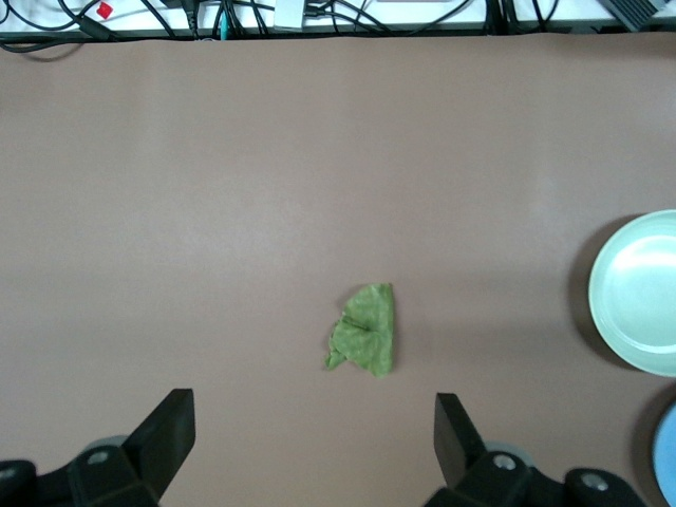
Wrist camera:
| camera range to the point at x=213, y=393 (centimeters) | 54.4 |
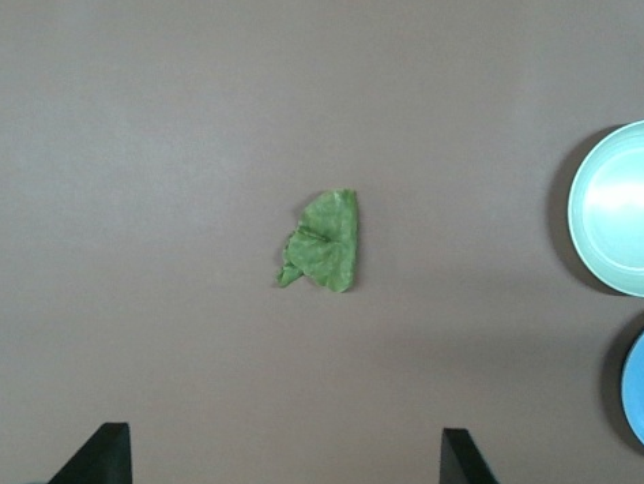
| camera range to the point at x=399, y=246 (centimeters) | 60.9 |
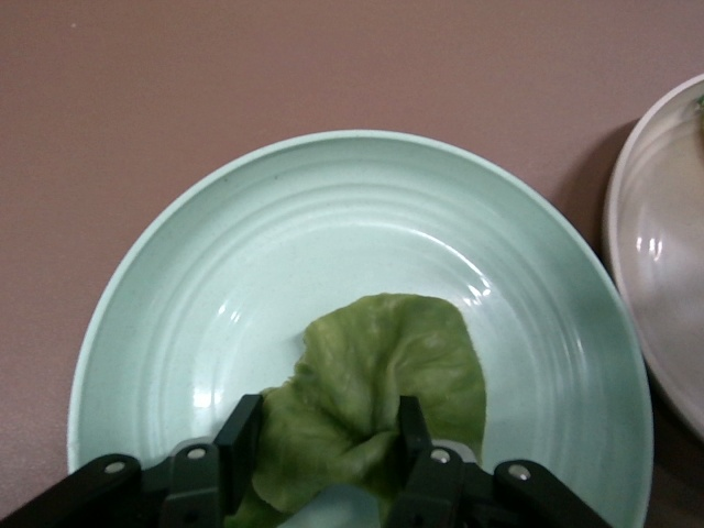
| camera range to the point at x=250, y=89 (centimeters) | 19.7 |
